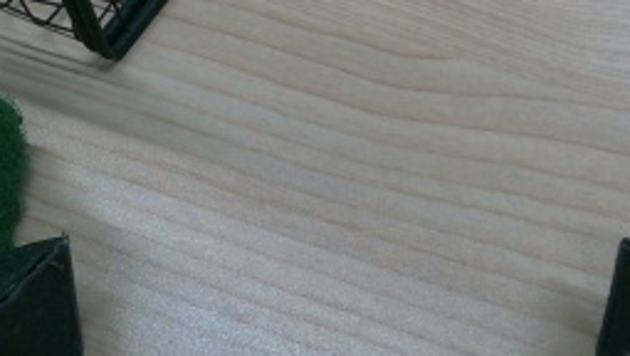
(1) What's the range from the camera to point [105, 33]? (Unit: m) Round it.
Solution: About 0.13 m.
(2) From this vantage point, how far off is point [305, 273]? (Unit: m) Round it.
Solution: It's about 0.10 m away.
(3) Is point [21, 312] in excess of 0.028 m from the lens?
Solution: yes
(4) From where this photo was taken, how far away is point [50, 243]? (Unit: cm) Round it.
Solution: That's 8 cm.
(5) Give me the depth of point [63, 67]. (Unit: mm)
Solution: Around 128 mm.
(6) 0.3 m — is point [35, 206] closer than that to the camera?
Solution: yes
